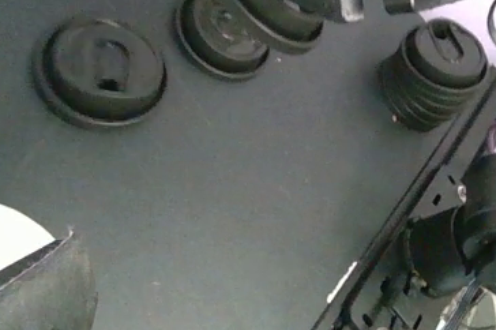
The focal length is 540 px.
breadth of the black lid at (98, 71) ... 8.5 cm
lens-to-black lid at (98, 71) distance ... 35.5 cm
